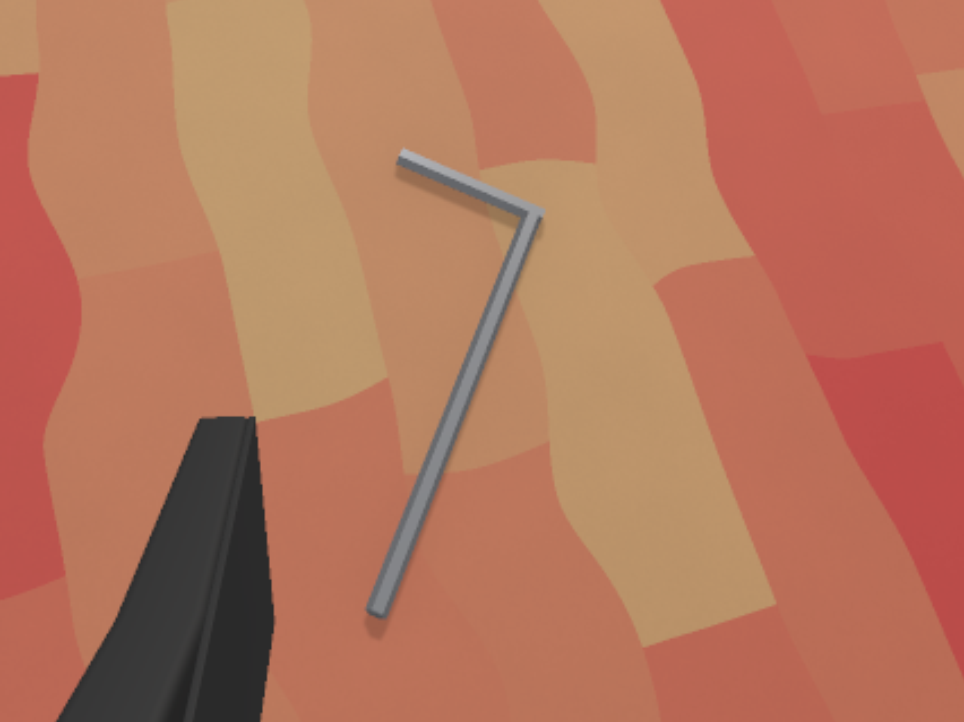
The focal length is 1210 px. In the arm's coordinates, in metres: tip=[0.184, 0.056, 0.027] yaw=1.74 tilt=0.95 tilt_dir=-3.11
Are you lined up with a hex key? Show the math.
Hex key: pixel (467, 372)
Where the gripper would land, going straight down: (573, 649)
Error right in the picture ≈ -0.015 m
Error up in the picture ≈ 0.041 m
Picture right, in the arm's axes = (cos(yaw), sin(yaw)) = (cos(1.74), sin(1.74)) = (-0.168, 0.986)
Picture up, in the arm's axes = (-sin(yaw), cos(yaw)) = (-0.986, -0.168)
Move = error right × picture right + error up × picture up = -0.015 × (-0.168, 0.986) + 0.041 × (-0.986, -0.168) = (-0.038, -0.022) m
Goal = tip + move = (0.184, 0.056) + (-0.038, -0.022) = (0.146, 0.034) m
Distance to move = √((-0.038)² + (-0.022)²) = 0.044 m
Lined up (within 0.02 m)? 0.044 ≥ 0.02, so no
